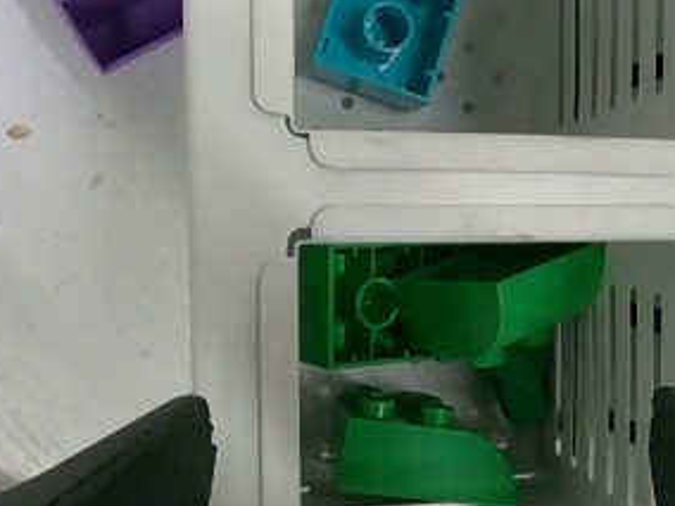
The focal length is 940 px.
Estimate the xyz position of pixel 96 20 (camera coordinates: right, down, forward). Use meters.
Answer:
(-0.060, -0.059, 0.249)

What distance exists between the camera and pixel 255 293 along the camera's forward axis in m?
0.161

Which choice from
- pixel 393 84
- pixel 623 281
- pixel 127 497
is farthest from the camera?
pixel 393 84

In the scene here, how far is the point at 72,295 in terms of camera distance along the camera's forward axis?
285mm

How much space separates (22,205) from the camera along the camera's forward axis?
283 millimetres

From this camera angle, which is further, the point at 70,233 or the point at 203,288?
the point at 70,233

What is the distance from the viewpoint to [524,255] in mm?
218

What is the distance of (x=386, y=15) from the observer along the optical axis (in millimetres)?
251

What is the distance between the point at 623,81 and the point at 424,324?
7.7 centimetres

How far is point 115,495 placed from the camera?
0.111 m

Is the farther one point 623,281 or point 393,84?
point 393,84

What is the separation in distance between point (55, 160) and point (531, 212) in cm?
16.7

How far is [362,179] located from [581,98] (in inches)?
3.80

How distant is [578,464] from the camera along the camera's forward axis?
0.236m

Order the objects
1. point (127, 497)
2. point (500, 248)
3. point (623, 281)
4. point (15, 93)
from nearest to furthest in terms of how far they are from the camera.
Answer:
point (127, 497) < point (623, 281) < point (500, 248) < point (15, 93)

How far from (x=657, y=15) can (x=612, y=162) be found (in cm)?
4.2

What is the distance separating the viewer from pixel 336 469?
262 mm

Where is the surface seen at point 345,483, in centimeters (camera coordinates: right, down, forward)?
(0.2, 5.8, 23.6)

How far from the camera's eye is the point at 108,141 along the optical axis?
0.933ft

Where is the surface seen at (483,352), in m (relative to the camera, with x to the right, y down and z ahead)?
(0.034, 0.023, 0.216)

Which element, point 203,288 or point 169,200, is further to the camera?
point 169,200

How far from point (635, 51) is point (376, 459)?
117 millimetres

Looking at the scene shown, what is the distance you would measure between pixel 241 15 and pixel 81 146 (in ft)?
0.451
